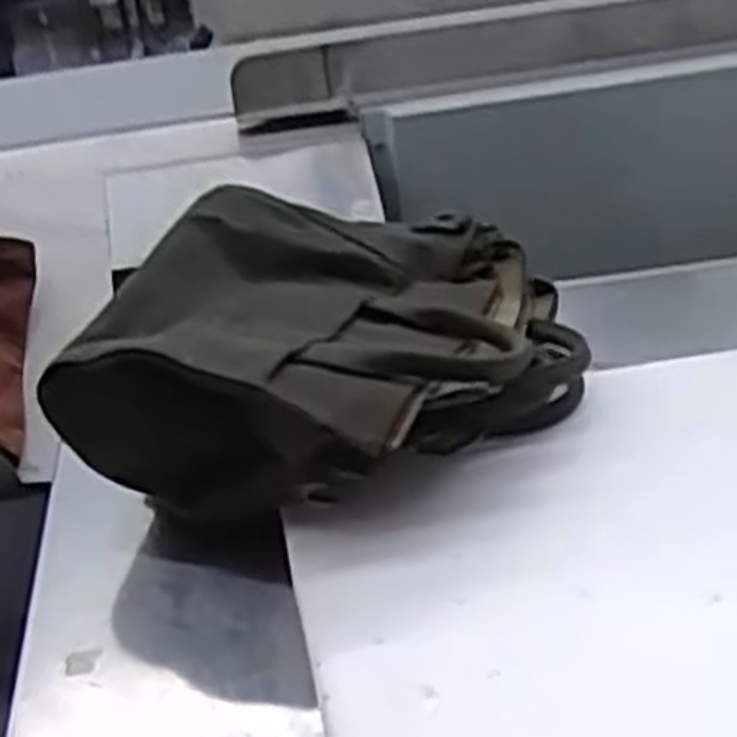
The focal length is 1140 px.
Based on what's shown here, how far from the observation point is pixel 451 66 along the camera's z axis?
125.6 centimetres

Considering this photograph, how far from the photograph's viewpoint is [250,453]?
57.8 cm

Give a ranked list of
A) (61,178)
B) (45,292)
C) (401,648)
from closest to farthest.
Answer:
(401,648)
(45,292)
(61,178)

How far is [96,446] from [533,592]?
0.801 feet

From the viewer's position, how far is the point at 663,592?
1.737 feet

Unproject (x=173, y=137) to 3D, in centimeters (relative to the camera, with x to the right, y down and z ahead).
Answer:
(-19.6, -23.0, 117.8)

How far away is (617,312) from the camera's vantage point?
89.6 cm

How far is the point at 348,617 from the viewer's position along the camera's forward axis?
1.762ft

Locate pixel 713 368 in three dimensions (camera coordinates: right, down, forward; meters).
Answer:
(0.212, 0.001, 0.709)

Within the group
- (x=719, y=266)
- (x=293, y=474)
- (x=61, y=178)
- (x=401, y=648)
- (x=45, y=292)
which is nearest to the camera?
(x=401, y=648)

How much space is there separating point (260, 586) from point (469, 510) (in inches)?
4.64

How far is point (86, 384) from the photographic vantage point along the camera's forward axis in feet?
1.933

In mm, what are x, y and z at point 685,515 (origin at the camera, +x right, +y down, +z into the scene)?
(161, 75, 577)

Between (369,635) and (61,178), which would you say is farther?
(61,178)

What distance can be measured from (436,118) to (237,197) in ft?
1.601

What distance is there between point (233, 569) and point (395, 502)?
0.096 meters

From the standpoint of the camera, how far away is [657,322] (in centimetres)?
88.6

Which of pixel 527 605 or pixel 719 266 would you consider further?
pixel 719 266

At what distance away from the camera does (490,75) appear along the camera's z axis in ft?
4.038

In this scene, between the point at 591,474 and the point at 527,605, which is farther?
the point at 591,474

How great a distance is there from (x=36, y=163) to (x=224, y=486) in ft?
2.319

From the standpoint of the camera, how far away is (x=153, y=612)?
22.94 inches

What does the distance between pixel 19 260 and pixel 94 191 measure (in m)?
0.170
